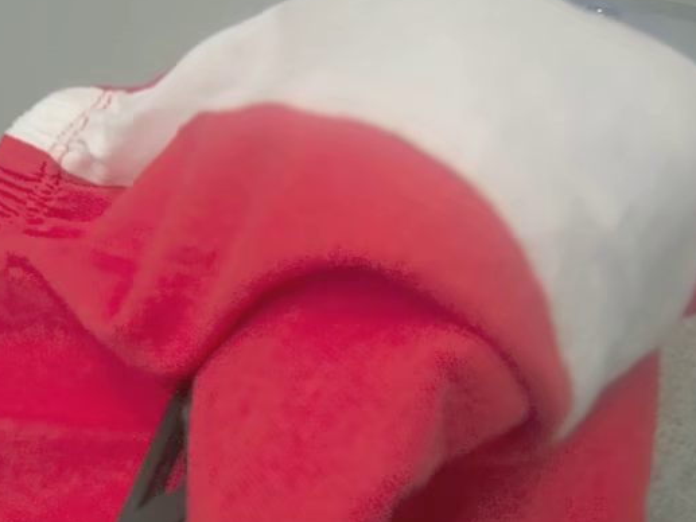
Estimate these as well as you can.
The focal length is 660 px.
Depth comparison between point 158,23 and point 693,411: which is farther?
point 158,23
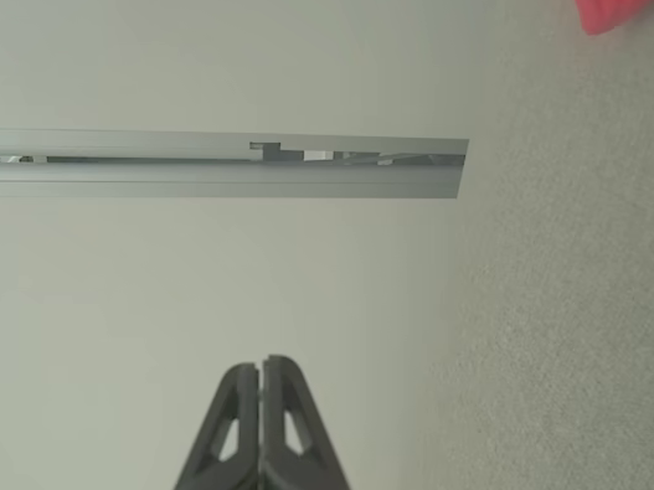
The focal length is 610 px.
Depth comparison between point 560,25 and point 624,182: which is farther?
point 560,25
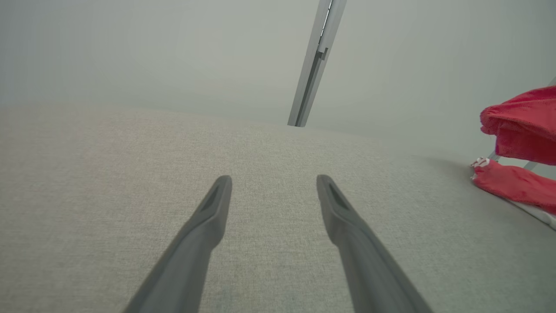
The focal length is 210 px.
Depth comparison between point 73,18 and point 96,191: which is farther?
point 73,18
